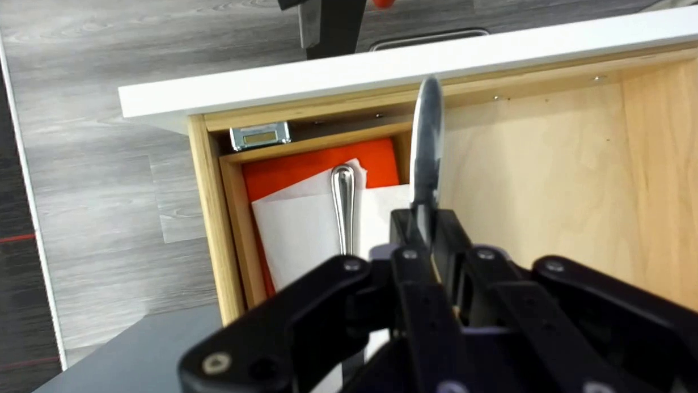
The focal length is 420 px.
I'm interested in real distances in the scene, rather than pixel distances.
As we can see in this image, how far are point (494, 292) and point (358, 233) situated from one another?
24.6 cm

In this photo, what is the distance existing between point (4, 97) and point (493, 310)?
1.304 meters

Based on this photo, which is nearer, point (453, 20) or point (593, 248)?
point (593, 248)

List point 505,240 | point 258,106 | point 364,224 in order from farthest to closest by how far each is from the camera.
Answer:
point 505,240
point 364,224
point 258,106

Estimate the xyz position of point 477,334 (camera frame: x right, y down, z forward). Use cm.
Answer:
(3.0, 3.2, 9.6)

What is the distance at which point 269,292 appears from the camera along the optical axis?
0.347 m

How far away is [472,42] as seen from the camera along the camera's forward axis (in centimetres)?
26.7

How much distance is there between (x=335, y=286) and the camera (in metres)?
0.110

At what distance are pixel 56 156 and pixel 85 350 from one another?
499mm

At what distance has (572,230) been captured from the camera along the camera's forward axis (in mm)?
384

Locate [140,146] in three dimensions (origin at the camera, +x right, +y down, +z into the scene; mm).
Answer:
(-525, -126, 1050)

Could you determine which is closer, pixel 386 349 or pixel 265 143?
pixel 386 349

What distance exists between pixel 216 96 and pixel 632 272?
1.294 feet

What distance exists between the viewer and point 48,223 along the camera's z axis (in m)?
1.049

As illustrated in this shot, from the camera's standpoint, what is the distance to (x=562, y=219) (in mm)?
383

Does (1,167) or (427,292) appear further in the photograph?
(1,167)

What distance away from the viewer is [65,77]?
103.0 centimetres

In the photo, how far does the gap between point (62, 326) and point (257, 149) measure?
107.5 cm

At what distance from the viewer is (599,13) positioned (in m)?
1.106

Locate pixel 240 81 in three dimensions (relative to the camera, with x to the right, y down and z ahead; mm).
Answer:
(-68, -72, 260)

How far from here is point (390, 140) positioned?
34.9cm

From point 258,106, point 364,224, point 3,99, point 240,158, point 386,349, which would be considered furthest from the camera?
point 3,99

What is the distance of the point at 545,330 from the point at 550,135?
33.3 centimetres
